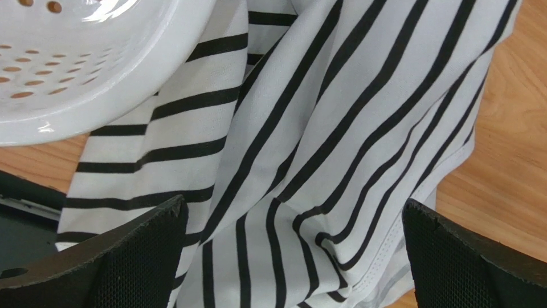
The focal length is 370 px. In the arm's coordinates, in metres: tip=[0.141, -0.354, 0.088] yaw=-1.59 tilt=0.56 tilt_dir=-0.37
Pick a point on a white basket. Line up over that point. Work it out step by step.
White basket: pixel (63, 30)
Going straight down, the gripper lands at: (280, 180)
Gap right in the picture ≈ -0.097 m
Gap up in the picture ≈ 0.067 m
Picture right, in the arm's axes = (cos(yaw), sin(yaw)) = (cos(-1.59), sin(-1.59)) = (-0.019, -1.000)
Picture up, in the arm's axes = (-sin(yaw), cos(yaw)) = (1.000, -0.019)
Move = gap right × picture right + gap up × picture up = -0.097 × (-0.019, -1.000) + 0.067 × (1.000, -0.019) = (0.069, 0.096) m
New position = tip + move = (0.141, -0.354) + (0.069, 0.096) = (0.210, -0.258) m
Length of the move = √(0.069² + 0.096²) = 0.118 m
Lined up before moving (within 0.02 m)? 0.118 ≥ 0.02, so no
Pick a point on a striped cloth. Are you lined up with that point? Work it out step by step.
Striped cloth: pixel (296, 145)
Going straight down, the gripper lands at: (280, 180)
Gap right in the picture ≈ 0.007 m
Gap up in the picture ≈ 0.018 m
Picture right, in the arm's axes = (cos(yaw), sin(yaw)) = (cos(-1.59), sin(-1.59)) = (-0.019, -1.000)
Picture up, in the arm's axes = (-sin(yaw), cos(yaw)) = (1.000, -0.019)
Move = gap right × picture right + gap up × picture up = 0.007 × (-0.019, -1.000) + 0.018 × (1.000, -0.019) = (0.018, -0.007) m
New position = tip + move = (0.141, -0.354) + (0.018, -0.007) = (0.159, -0.361) m
Length of the move = √(0.018² + (-0.007)²) = 0.019 m
Lined up (within 0.02 m)? 0.019 < 0.02, so yes
